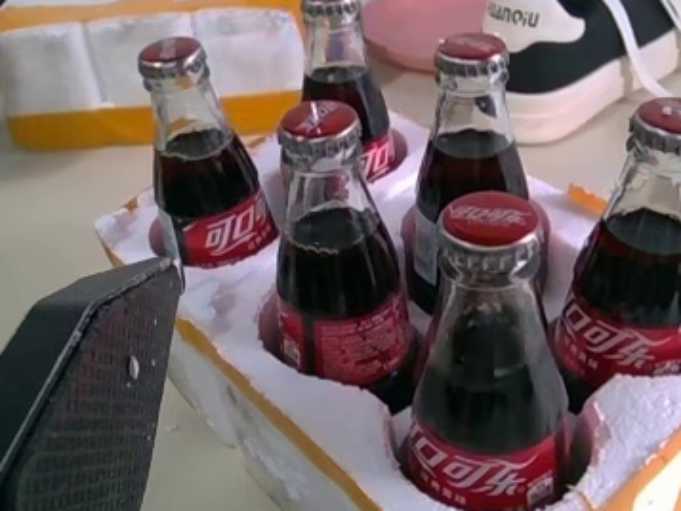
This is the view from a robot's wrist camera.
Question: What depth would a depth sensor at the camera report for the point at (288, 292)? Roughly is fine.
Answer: 28 cm

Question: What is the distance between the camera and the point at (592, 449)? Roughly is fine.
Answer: 24 cm

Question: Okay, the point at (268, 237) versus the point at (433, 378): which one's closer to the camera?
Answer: the point at (433, 378)

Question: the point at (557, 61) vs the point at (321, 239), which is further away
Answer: the point at (557, 61)

